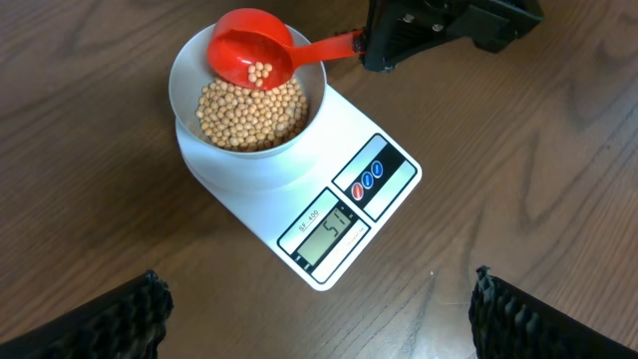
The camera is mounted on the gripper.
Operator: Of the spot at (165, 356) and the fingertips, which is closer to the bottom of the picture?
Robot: the spot at (165, 356)
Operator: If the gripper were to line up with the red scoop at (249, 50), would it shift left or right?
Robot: left
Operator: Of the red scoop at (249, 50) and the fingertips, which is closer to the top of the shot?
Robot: the red scoop at (249, 50)
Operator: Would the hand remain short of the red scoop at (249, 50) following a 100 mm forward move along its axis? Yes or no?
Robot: yes
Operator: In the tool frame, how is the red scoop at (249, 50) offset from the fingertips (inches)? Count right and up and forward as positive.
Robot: (-2, 2, 7)
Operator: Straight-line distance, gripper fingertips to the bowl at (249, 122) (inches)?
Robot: 8
